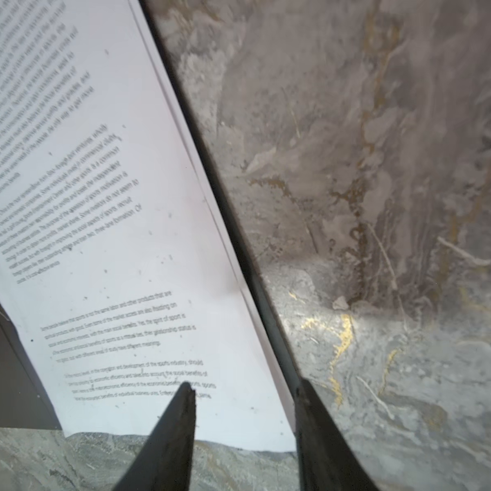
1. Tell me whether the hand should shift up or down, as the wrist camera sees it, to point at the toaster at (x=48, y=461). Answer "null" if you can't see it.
null
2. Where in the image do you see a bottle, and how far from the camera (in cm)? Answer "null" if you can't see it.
null
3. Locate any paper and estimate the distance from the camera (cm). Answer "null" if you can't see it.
(x=104, y=213), 15 centimetres
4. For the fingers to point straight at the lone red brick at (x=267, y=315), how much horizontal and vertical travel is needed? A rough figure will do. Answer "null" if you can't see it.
null
